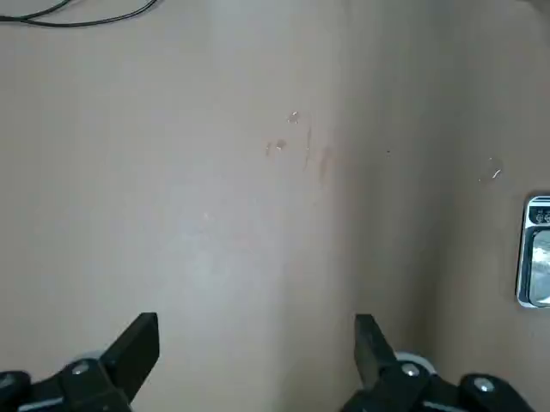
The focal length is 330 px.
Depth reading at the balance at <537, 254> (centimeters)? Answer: 58.3
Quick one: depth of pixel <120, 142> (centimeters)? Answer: 60.3
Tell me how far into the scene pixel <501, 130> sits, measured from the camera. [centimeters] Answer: 58.1
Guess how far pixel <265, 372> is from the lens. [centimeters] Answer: 65.1
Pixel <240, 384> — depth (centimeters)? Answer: 65.6
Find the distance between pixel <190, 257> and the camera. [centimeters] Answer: 62.7
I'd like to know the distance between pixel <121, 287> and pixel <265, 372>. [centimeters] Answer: 32.4
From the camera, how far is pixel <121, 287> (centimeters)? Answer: 63.8
